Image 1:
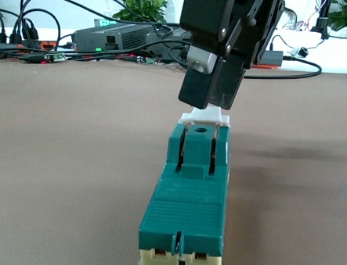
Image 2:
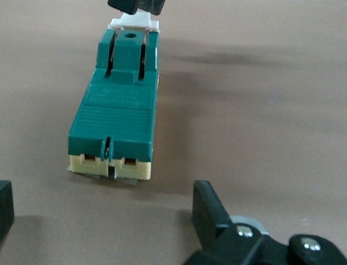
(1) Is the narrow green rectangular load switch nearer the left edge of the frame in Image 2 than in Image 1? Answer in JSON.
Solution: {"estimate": "yes"}
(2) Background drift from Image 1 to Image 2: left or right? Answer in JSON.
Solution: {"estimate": "left"}
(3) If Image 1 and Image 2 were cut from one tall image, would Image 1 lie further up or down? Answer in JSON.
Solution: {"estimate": "up"}
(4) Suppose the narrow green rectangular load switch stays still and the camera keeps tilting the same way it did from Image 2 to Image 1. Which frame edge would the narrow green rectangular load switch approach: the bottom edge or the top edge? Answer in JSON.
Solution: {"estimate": "the bottom edge"}
